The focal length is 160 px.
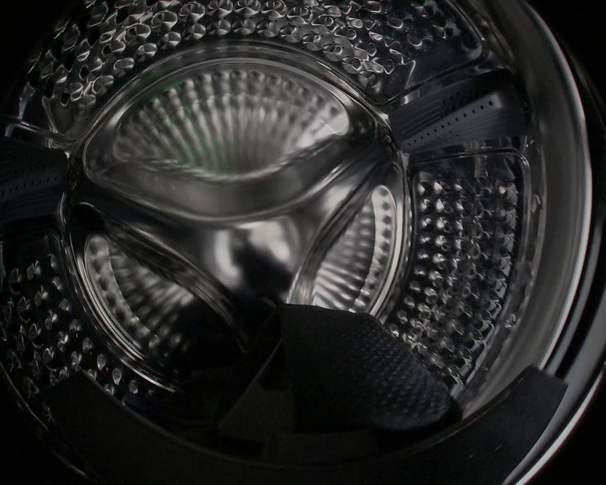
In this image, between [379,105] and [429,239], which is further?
[429,239]

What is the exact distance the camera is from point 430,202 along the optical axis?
21.2cm

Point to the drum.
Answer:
(240,127)

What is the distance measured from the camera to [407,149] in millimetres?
171

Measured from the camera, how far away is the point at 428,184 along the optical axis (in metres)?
0.204

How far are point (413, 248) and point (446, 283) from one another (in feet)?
0.275

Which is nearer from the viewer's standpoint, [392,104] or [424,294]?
[392,104]

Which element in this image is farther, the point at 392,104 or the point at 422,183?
the point at 422,183

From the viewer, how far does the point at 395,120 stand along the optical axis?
0.173 meters

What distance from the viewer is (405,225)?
0.264 metres

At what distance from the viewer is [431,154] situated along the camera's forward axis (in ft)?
0.564

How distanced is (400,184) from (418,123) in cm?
10.9

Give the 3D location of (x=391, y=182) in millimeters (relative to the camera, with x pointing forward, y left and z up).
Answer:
(230, -140, 93)

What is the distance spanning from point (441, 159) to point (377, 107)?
0.118 meters

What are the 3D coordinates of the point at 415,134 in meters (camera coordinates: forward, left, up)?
(0.149, -0.135, 0.129)

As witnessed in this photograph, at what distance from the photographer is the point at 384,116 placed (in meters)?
0.193

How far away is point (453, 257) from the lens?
0.616ft

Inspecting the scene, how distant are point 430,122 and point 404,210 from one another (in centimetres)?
15.6
